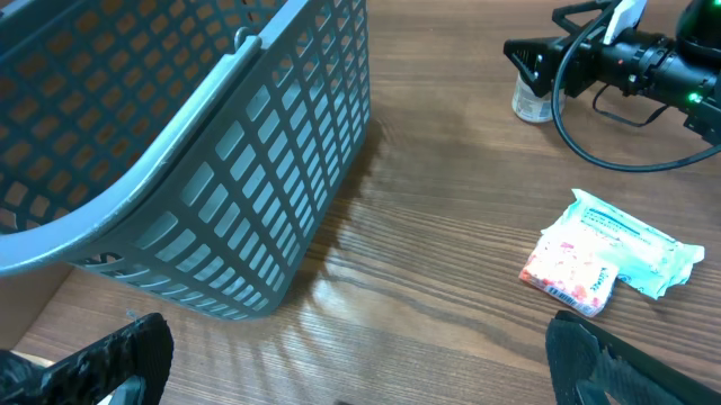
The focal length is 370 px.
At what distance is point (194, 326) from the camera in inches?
16.91

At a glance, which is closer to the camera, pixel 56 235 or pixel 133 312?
pixel 56 235

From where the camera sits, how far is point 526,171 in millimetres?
468

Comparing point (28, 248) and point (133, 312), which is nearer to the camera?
point (28, 248)

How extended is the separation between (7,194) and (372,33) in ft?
1.97

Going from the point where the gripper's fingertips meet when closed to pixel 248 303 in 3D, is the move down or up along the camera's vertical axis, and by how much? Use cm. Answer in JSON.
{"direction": "down", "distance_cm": 6.1}

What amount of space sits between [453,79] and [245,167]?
440mm

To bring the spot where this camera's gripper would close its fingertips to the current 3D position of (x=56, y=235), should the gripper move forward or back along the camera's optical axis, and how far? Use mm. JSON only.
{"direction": "forward", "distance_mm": 67}

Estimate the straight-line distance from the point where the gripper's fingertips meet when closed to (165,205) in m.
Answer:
0.15

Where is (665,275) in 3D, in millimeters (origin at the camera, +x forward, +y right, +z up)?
(339, 284, -67)

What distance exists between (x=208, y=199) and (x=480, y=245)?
12.05 inches

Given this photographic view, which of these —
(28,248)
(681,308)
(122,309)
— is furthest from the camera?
(122,309)

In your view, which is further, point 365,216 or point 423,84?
point 423,84

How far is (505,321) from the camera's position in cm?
37.3

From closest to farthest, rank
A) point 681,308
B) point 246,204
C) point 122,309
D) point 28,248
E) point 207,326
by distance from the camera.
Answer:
point 28,248
point 246,204
point 681,308
point 207,326
point 122,309

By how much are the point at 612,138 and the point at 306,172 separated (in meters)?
0.40

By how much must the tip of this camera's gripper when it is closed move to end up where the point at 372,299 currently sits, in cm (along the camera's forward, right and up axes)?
(31.5, 1.2, -7.4)

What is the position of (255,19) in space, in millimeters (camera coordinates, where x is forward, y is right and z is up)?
(506, -149, 257)

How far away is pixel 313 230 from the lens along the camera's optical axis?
0.44 meters

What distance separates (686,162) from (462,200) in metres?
0.22

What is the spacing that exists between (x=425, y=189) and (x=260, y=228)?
9.59 inches

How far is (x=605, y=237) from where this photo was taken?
367 mm

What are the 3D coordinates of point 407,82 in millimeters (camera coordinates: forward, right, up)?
(605, 75, 201)

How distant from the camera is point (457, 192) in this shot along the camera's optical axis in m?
0.47

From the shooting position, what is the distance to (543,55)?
1.312 ft

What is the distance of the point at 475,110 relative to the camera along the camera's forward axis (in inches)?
21.40

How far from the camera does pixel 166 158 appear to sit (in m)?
0.17
